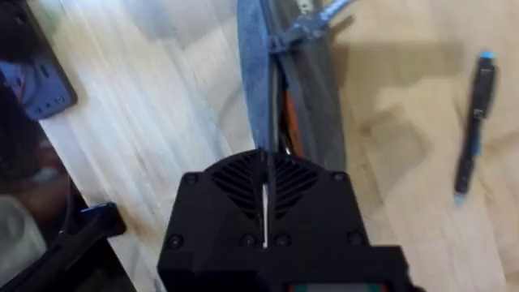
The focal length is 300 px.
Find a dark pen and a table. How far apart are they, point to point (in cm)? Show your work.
Dark pen: pixel (475, 122), depth ~ 27.8 cm
Table: pixel (162, 122), depth ~ 34.0 cm
Difference across the image ~ 31.5 cm
Depth difference = 34.0 - 27.8 = 6.2 cm
Distance = sqrt(difference across the image**2 + depth difference**2) = sqrt(31.5**2 + 6.2**2) = 32.1 cm
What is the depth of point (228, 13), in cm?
29.9
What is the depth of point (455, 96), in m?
0.279
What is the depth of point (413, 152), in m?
0.298
